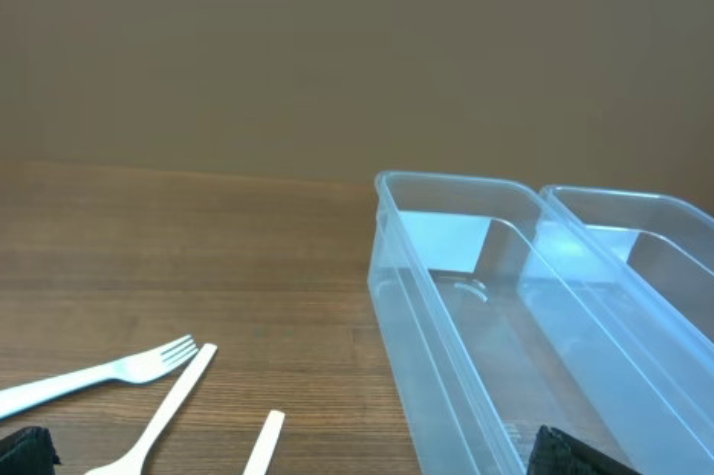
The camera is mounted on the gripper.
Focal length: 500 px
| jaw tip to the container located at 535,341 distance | 36.0 cm. |
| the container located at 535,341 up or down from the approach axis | Down. |
